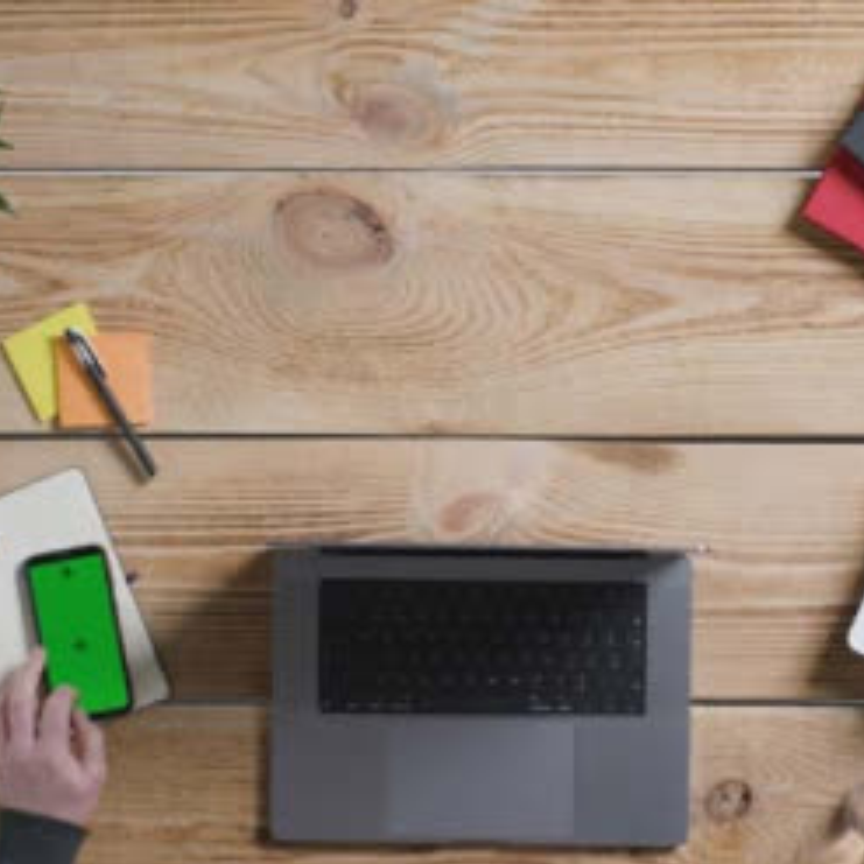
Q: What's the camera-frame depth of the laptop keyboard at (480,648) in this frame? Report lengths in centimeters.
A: Around 167.9 centimeters.
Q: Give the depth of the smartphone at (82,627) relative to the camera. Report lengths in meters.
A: Around 1.693 meters.
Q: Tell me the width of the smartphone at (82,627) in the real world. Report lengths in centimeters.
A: Around 6.7 centimeters.
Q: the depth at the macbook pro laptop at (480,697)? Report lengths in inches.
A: Around 66.1 inches.
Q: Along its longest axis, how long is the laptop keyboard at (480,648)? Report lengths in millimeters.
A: Around 275 millimeters.
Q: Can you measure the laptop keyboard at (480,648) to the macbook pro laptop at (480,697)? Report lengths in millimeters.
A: Around 42 millimeters.
